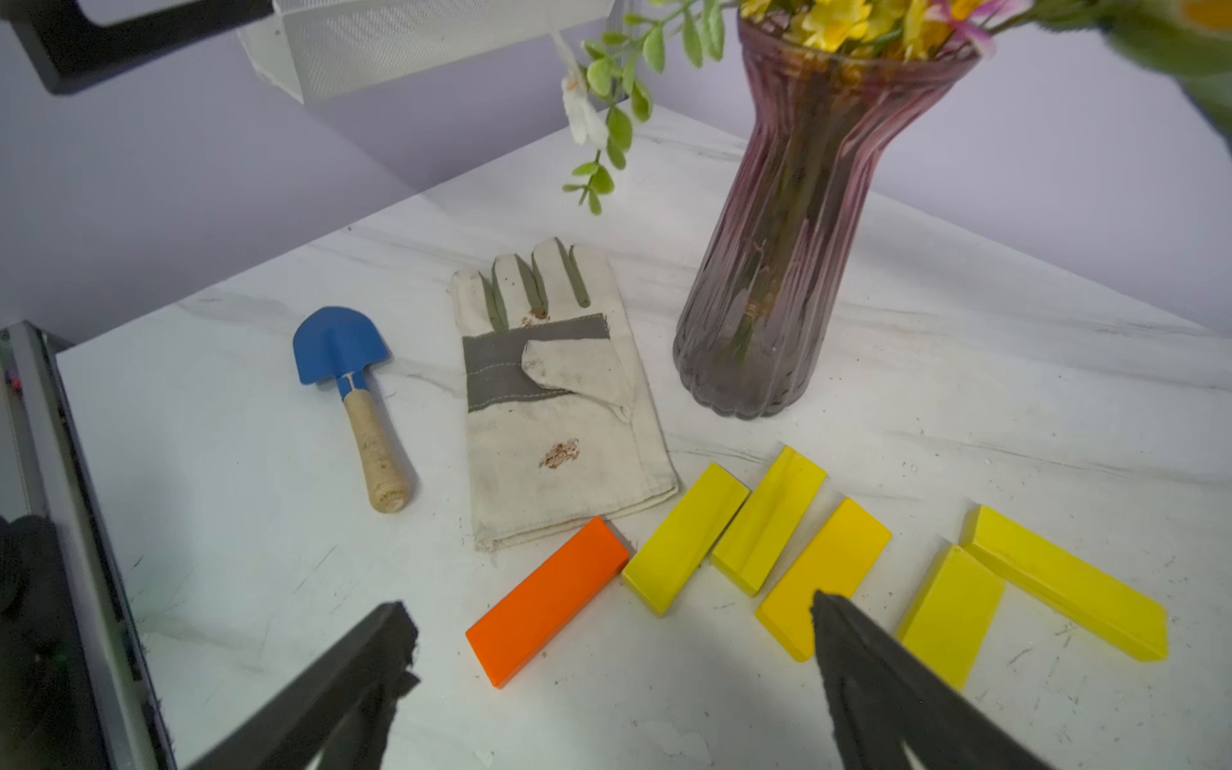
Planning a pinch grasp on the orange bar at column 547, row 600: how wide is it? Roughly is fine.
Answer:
3 cm
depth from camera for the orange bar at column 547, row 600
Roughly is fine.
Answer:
23 cm
